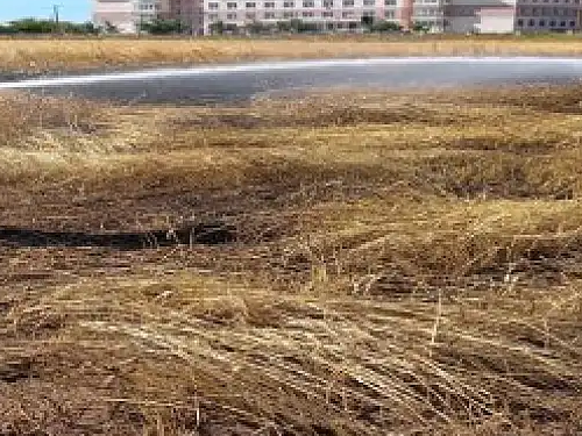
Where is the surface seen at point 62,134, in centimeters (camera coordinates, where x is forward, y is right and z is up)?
(860, -260, 95)

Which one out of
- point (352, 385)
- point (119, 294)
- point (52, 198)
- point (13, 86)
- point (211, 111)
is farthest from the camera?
point (13, 86)

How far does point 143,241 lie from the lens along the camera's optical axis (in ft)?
15.8

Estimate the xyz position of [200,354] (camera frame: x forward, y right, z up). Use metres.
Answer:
(3.03, -0.35, -0.53)

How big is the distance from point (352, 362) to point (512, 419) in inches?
23.9

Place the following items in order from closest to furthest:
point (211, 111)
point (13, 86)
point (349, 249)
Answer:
1. point (349, 249)
2. point (211, 111)
3. point (13, 86)

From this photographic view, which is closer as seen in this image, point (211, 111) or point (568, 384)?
point (568, 384)

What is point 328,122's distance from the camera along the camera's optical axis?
10.1 metres

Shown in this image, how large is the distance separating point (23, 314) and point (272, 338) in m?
1.17

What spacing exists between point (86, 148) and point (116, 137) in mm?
836

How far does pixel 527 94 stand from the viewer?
1337cm

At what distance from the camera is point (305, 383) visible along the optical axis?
2.86 meters

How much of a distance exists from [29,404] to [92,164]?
4.44 meters

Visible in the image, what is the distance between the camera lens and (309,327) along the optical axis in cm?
330

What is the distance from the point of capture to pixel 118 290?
3690 millimetres

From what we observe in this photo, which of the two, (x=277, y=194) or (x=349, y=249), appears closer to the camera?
(x=349, y=249)

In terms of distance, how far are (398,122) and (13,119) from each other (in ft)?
16.4

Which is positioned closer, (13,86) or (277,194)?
(277,194)

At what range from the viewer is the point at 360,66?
78.3 feet

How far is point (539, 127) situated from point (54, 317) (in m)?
6.97

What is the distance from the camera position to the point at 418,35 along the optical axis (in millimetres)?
64015

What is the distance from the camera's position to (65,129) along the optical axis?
9055 millimetres

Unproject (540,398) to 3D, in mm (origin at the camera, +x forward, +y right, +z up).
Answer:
(2880, 900, -650)
